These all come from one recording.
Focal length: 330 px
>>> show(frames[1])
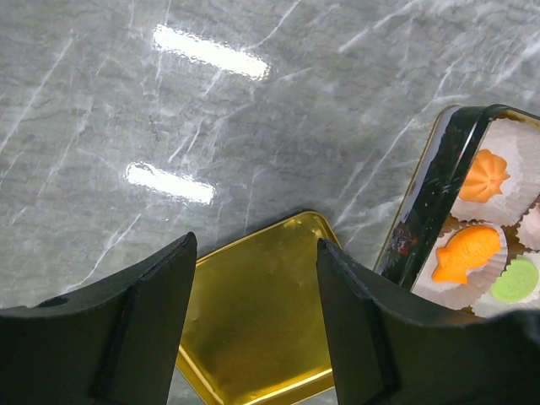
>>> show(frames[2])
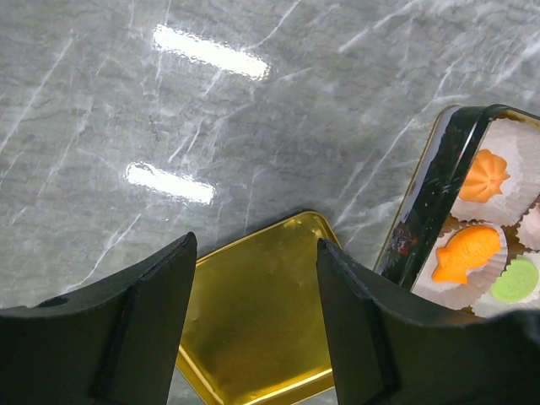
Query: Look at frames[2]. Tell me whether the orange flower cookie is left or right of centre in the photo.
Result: right
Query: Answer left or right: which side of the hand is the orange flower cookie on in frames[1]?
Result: right
